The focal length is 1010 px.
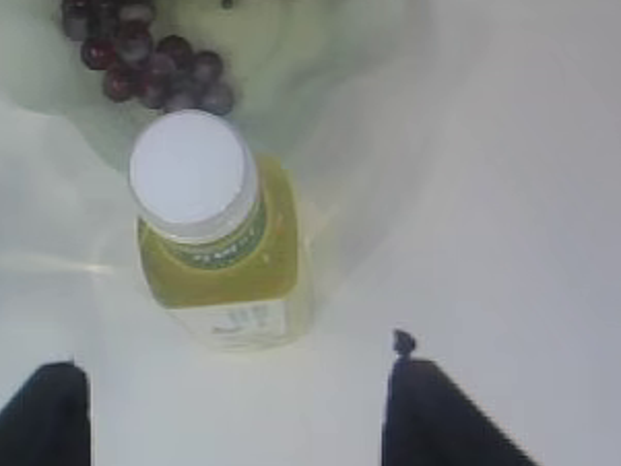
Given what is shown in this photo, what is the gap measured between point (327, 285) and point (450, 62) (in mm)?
137

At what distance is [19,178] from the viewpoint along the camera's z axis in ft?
1.757

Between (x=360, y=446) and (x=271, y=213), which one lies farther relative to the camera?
(x=360, y=446)

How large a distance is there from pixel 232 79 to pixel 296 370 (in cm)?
15.8

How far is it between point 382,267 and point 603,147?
4.99 inches

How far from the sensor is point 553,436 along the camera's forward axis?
0.494 m

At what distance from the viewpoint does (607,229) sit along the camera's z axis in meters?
0.517

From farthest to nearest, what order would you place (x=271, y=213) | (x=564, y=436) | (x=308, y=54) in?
(x=308, y=54)
(x=564, y=436)
(x=271, y=213)

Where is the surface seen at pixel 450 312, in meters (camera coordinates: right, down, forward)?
(0.068, 0.038, 0.510)

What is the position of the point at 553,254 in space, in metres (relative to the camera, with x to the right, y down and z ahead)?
(0.119, 0.010, 0.515)

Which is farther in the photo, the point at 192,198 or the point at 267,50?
the point at 267,50

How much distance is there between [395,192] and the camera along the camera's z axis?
0.526 meters

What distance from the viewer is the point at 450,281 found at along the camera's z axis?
51.3 cm

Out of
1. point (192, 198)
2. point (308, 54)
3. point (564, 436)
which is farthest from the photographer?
point (308, 54)

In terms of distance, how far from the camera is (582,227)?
0.517 m

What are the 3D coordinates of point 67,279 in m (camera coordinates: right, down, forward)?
(-0.127, 0.024, 0.521)

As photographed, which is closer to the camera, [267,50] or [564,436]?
[564,436]

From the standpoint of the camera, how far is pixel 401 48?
545 mm

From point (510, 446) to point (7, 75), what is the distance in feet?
1.468

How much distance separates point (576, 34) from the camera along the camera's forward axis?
0.543 metres

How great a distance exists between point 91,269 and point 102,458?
9.5 cm

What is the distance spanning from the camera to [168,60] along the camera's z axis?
1.676 feet
